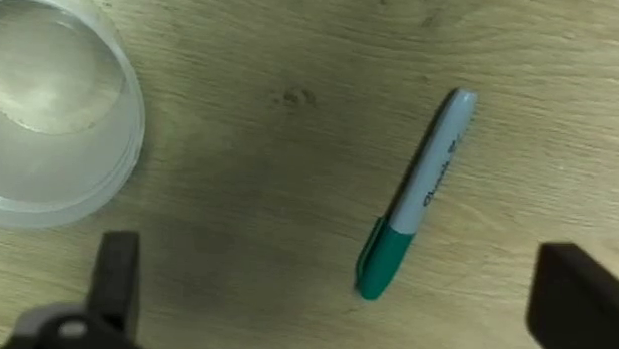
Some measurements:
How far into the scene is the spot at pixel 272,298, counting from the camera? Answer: The depth is 47.8 cm.
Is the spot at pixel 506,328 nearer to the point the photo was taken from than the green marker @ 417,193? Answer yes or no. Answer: No.
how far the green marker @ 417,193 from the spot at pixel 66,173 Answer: They're about 19.5 cm apart.
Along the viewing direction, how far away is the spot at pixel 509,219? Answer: The spot at pixel 509,219 sits about 47.0 cm away.
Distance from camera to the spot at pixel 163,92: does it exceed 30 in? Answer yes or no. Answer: No.
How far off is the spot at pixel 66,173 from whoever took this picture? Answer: About 37.8 cm from the camera.
